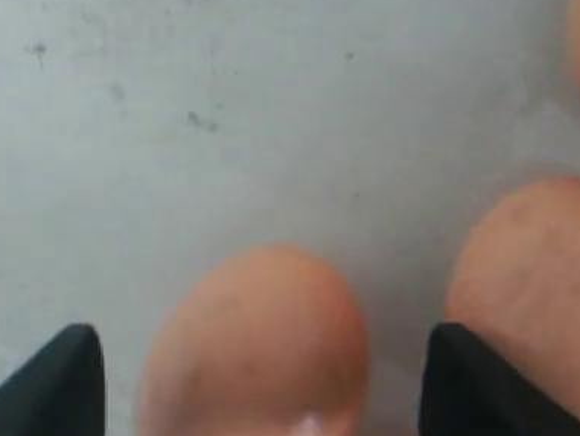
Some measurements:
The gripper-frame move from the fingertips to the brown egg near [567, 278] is 0.05 metres to the right, 0.02 metres up and 0.00 metres forward.
